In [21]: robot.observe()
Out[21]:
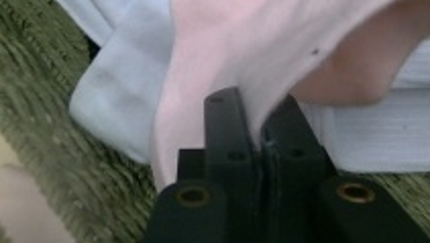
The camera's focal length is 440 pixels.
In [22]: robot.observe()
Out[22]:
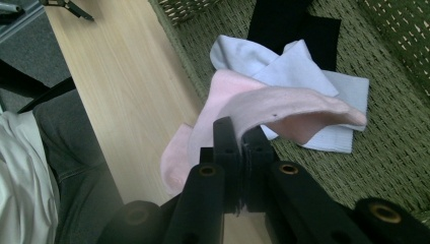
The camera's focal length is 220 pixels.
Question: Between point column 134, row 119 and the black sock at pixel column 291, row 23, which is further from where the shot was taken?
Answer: point column 134, row 119

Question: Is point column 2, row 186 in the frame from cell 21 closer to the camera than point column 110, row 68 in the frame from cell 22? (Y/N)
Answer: Y

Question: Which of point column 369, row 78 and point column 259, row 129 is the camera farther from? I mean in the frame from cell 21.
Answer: point column 369, row 78

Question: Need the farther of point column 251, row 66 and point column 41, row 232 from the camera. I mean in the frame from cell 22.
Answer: point column 41, row 232

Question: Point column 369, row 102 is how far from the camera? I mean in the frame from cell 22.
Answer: 0.287 metres

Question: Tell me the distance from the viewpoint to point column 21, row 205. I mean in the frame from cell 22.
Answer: 0.352 metres

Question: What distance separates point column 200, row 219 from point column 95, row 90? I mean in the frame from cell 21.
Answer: 0.134 metres

